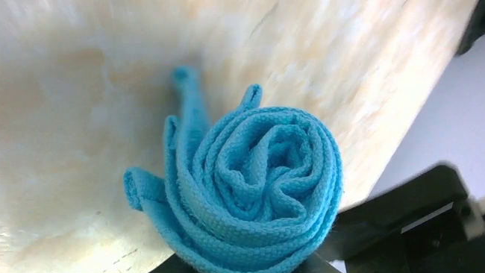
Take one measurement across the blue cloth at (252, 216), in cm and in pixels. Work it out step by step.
True size ~ 4.9 cm
Endpoints: (165, 167), (313, 250)
Size in pixels = sqrt((313 - 165)**2 + (250 - 167)**2) = 170 px
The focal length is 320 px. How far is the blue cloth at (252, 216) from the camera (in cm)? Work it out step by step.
Depth = focal length * true size / size in pixels = 320 * 4.9 / 170 = 9.2 cm
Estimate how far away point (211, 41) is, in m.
0.128
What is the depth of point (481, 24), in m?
0.529
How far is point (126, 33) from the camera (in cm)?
10.0
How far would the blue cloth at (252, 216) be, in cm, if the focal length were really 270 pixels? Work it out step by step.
Depth = focal length * true size / size in pixels = 270 * 4.9 / 170 = 7.8 cm
